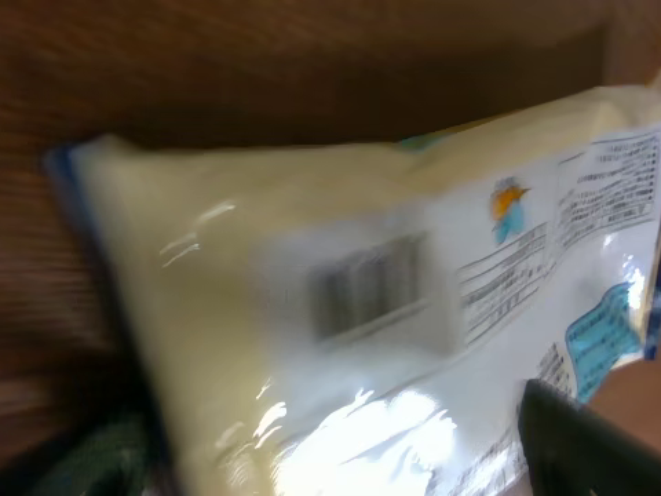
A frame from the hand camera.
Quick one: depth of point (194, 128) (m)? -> 0.092 metres
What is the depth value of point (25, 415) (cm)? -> 8.4 centimetres
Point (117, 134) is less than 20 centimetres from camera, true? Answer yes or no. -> yes
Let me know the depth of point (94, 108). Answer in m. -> 0.081 metres
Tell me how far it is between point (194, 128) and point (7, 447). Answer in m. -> 0.070 metres
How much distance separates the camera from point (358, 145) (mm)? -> 117 millimetres
